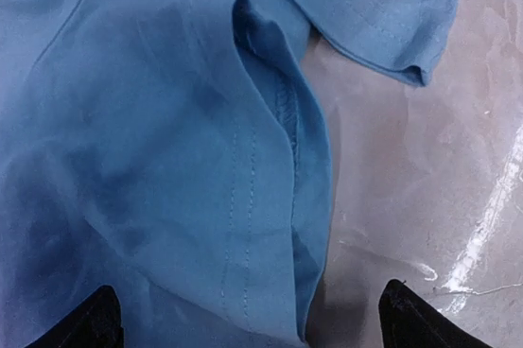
hand move to the clothing at pixel (154, 165):
3.3 cm to the left; 2.7 cm up; 3.8 cm forward
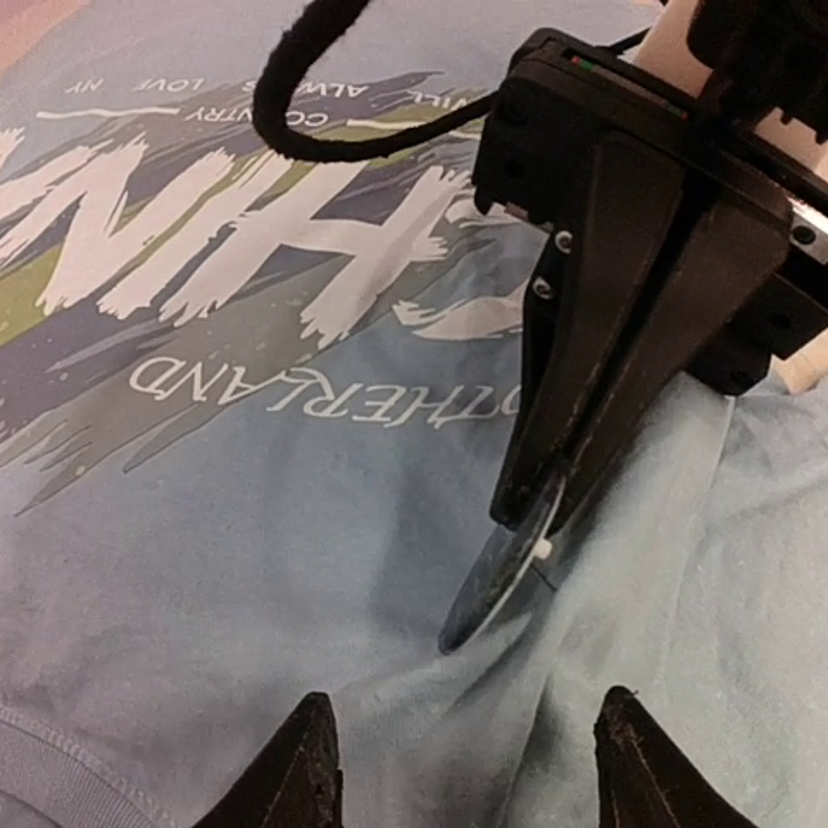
hand move to the light blue T-shirt at pixel (213, 366):
7.8 cm to the left; 2.1 cm up; 10.7 cm forward
